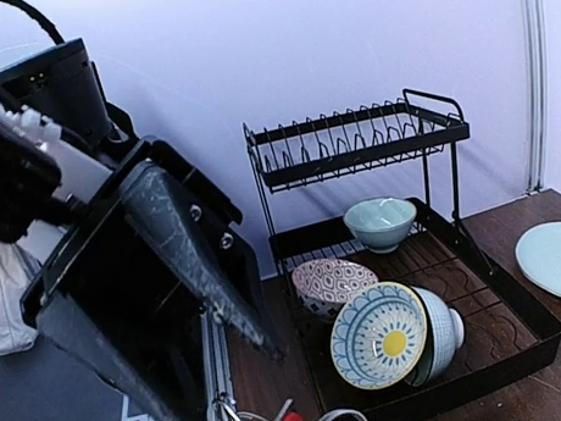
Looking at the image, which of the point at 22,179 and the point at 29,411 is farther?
the point at 29,411

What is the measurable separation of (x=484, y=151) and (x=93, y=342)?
0.80 metres

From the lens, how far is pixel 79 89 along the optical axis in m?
0.19

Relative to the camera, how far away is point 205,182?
0.619ft

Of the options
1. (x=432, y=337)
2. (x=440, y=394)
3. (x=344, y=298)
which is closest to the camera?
(x=440, y=394)

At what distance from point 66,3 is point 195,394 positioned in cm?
60.1

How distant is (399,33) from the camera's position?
631 mm

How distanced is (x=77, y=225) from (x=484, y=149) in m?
0.78

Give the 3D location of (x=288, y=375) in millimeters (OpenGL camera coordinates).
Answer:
(11, -206, -491)

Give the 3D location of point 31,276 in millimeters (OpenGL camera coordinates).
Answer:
(-447, -114, -643)

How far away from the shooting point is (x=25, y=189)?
122 millimetres

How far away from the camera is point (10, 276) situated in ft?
1.99

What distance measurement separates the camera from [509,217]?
0.69 meters

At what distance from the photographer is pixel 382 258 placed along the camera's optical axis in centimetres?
66.1

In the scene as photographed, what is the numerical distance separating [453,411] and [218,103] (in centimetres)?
52.9

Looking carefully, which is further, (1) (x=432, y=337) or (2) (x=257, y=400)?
(2) (x=257, y=400)

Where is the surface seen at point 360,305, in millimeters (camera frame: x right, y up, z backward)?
(95, -111, -473)

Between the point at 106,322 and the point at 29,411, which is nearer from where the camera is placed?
the point at 106,322

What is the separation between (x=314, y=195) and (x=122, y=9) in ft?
1.44

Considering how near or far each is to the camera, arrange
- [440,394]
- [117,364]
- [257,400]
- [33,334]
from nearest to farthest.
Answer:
1. [117,364]
2. [440,394]
3. [257,400]
4. [33,334]

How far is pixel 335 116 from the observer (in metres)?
0.64

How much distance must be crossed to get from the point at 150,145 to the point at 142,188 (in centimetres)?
2.8

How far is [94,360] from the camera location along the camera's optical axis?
0.12 meters
